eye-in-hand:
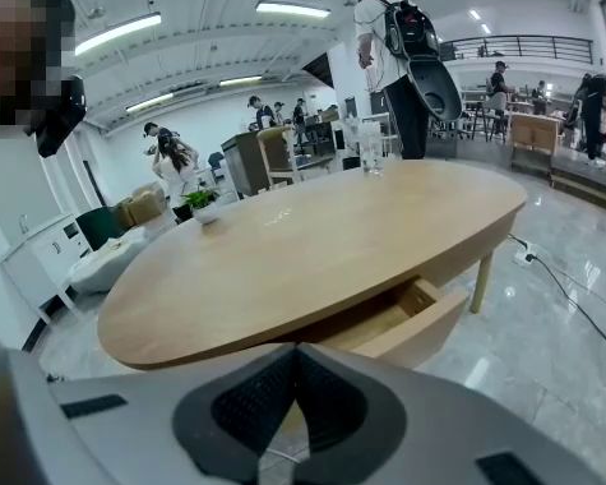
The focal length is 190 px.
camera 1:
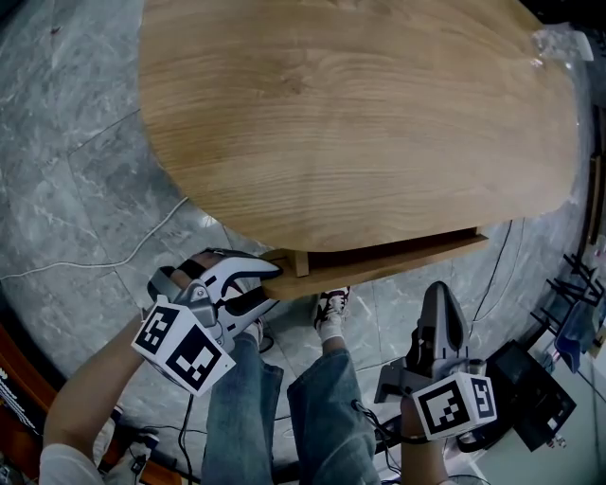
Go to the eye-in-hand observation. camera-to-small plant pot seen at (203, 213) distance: 428 mm.
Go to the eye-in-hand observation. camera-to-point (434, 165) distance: 553 mm.
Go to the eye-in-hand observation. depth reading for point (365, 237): 259 mm.
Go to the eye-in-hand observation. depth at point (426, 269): 213 mm.
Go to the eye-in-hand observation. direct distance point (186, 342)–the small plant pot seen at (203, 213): 341 mm.
